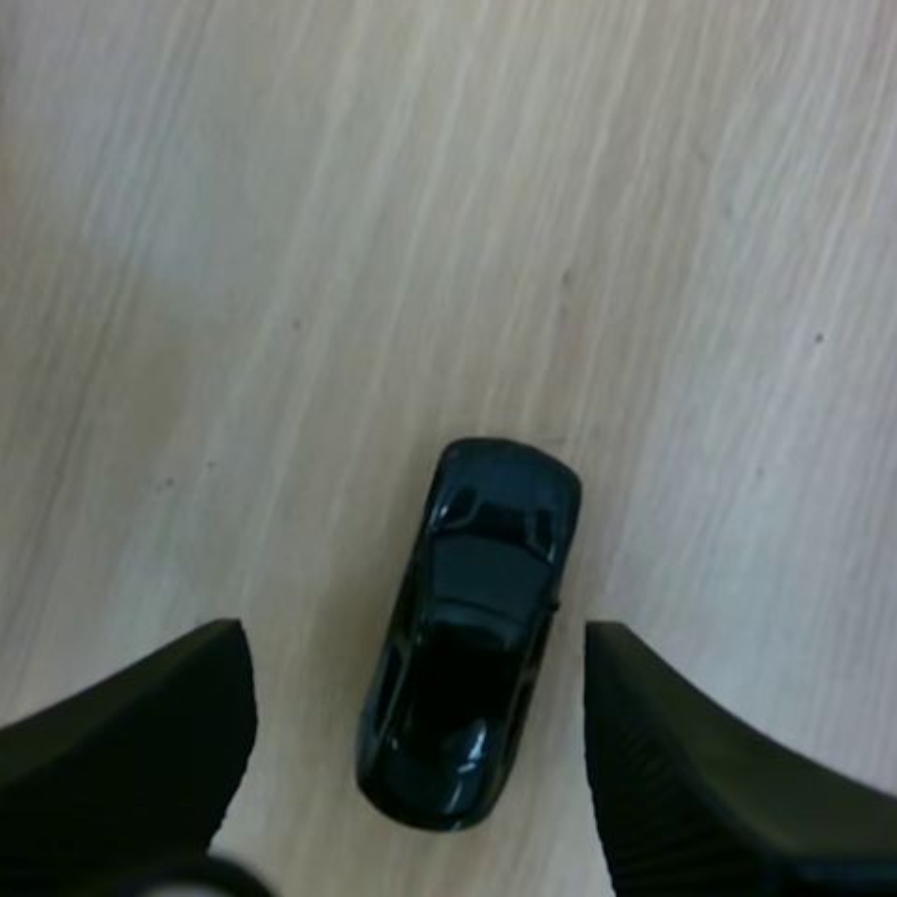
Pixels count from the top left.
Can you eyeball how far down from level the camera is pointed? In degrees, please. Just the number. 87
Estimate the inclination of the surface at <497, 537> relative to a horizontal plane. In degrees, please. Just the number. 14
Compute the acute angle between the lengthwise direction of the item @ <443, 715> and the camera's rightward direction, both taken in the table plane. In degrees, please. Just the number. 74
